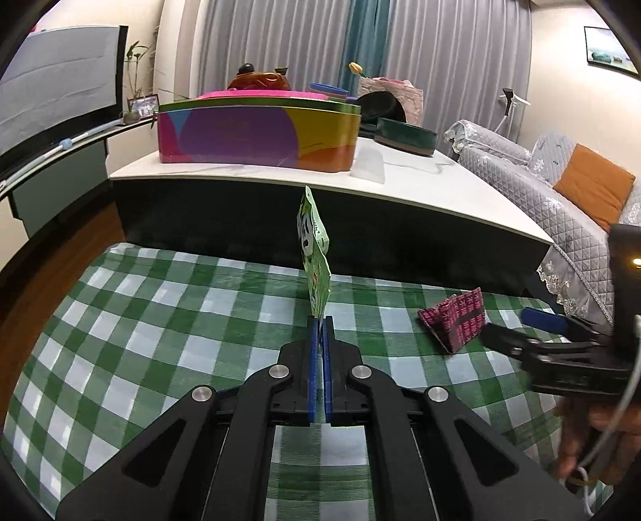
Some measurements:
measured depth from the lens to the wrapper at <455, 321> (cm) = 21
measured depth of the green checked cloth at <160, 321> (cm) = 19
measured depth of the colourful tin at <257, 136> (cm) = 22
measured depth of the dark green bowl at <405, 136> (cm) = 45
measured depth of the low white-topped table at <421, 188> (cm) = 25
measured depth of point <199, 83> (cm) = 147
